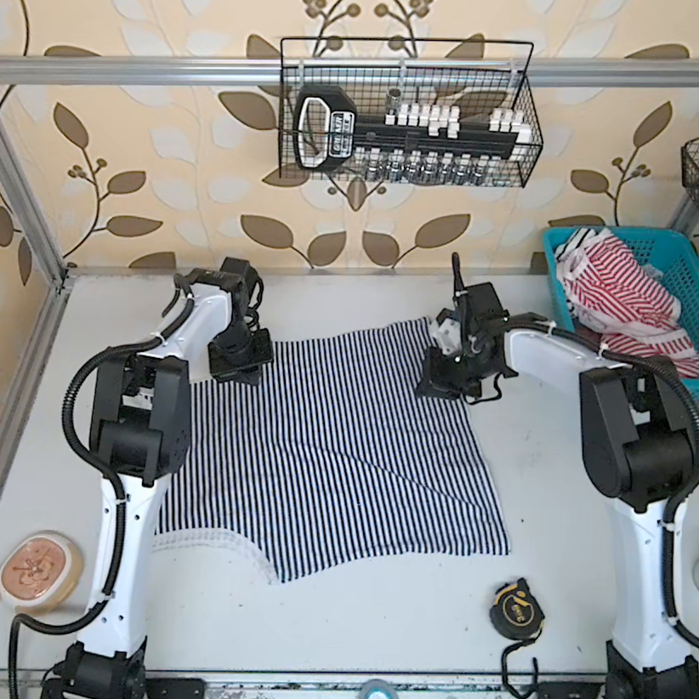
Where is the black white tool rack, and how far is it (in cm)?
(405, 144), 85.8 cm
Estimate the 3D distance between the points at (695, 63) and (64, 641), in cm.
113.9
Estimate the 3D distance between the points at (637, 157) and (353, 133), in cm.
54.4
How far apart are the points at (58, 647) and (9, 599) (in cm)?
19.9
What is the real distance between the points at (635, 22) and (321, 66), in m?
0.452
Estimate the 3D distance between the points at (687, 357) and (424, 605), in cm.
58.5
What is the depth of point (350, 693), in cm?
77.6
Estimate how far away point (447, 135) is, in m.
0.837
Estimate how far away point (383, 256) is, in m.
1.243
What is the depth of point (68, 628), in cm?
66.3
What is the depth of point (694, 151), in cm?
86.7
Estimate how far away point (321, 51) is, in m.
0.924
